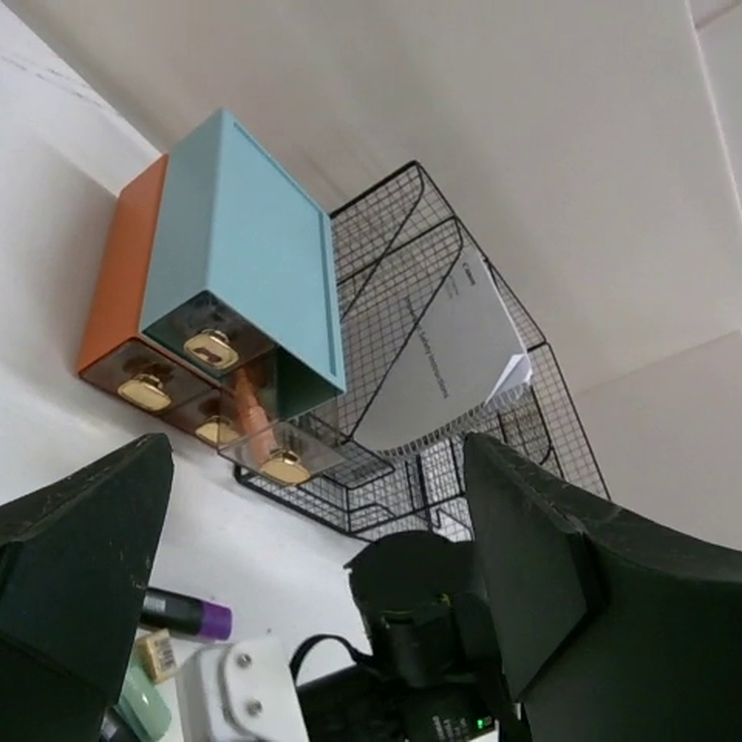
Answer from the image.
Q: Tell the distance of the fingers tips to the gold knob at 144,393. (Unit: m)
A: Something like 0.344 meters.
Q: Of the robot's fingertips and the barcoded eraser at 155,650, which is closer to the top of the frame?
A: The robot's fingertips are nearer the top of the frame than the barcoded eraser at 155,650.
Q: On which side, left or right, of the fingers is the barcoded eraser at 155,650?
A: Looks like left.
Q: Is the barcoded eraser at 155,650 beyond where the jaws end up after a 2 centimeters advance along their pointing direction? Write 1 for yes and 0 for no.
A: 1
